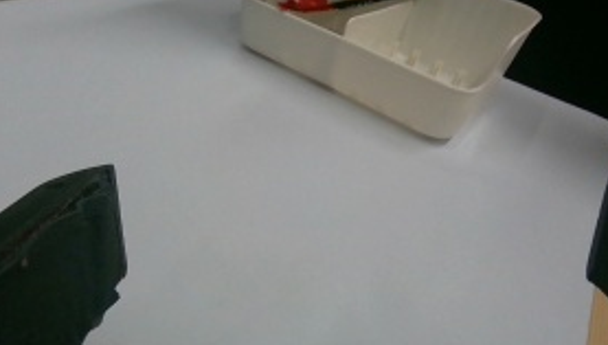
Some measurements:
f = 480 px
Question: In this picture, how far from the camera is the divided cream tray at (418,47) (millimeters)? A rough figure will do. Digits only.
Answer: 461

Question: In this picture, how far from the camera is the spot at (534,148) (millimeters)? A rough figure will do. Digits only.
Answer: 399

Question: In this picture, how far from the camera is the spot at (604,330) (millimeters)? A rough figure will do. Digits only.
Answer: 252

Question: In this picture, how far from the camera is the spot at (409,102) (millimeters)? A rough figure will do. Digits only.
Answer: 358

